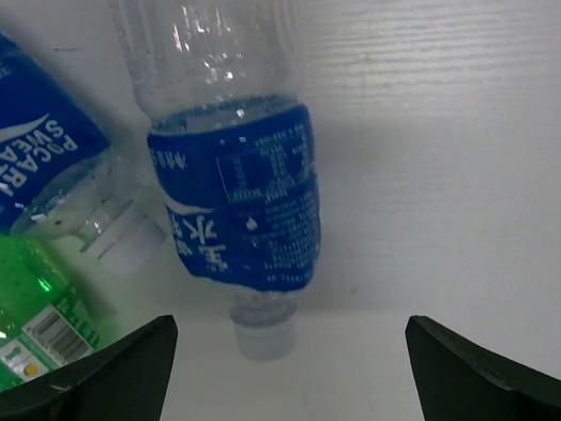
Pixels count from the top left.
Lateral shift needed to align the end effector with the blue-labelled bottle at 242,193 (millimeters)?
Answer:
left: 17 mm
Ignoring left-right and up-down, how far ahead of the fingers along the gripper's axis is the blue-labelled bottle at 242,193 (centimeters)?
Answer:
roughly 3.6 cm
